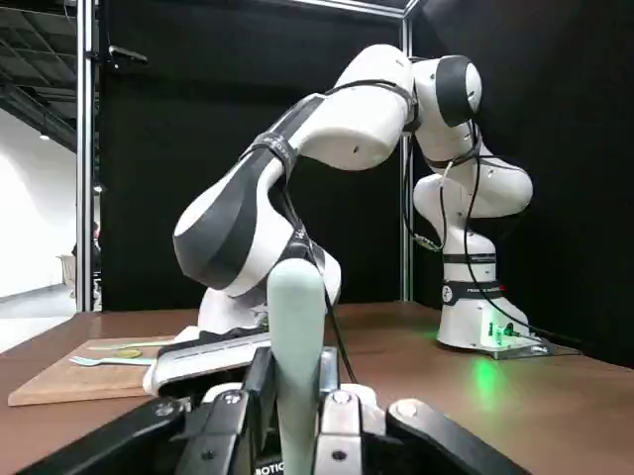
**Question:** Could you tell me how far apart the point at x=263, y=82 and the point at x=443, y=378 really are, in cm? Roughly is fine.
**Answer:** Close to 115 centimetres.

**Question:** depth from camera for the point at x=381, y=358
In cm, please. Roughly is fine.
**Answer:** About 76 centimetres.

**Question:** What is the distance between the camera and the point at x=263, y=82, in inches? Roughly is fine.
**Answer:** I'd say 54 inches.

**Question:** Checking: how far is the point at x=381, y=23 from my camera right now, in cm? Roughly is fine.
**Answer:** Around 146 centimetres.

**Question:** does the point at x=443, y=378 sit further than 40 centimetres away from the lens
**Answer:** Yes

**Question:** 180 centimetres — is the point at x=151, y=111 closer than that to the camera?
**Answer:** Yes

